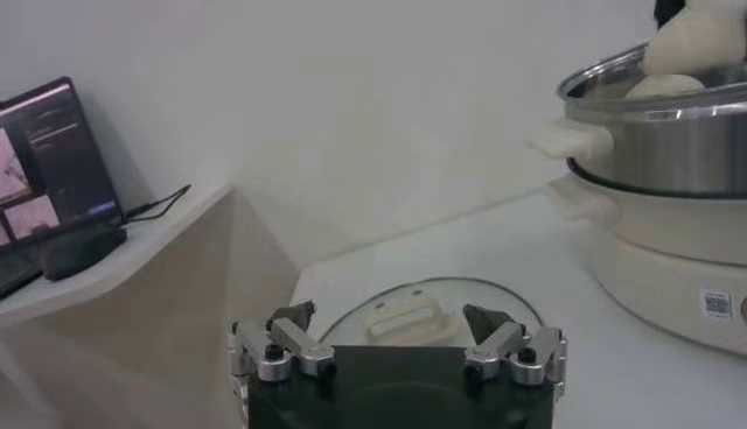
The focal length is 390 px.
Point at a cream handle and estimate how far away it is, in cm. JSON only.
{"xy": [572, 139], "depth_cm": 31.0}
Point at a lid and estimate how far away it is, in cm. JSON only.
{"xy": [413, 316], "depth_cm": 39.5}
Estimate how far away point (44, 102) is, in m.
0.625
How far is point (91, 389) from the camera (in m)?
0.836
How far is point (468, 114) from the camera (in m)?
0.630
